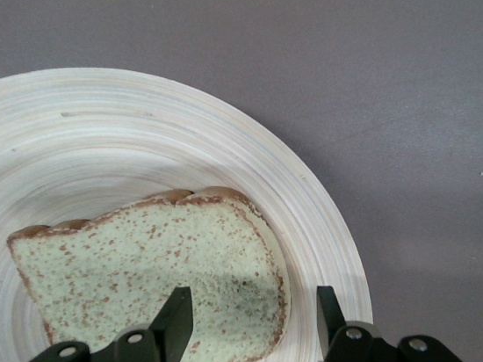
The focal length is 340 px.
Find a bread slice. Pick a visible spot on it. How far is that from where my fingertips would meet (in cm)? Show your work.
Where the fingertips would meet: at (253, 301), depth ≈ 16.4 cm
Bread slice: at (99, 277), depth ≈ 18.8 cm
Forward = object depth − fingertip depth = 18.8 − 16.4 = 2.4 cm
Right of the fingertips ≈ -8.8 cm
Down from the fingertips ≈ -0.4 cm
Distance = √(forward² + right² + down²) = √(2.4² + (-8.8)² + (-0.4)²) = 9.1 cm
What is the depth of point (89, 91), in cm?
17.6
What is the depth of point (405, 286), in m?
0.23
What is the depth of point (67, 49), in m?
0.21
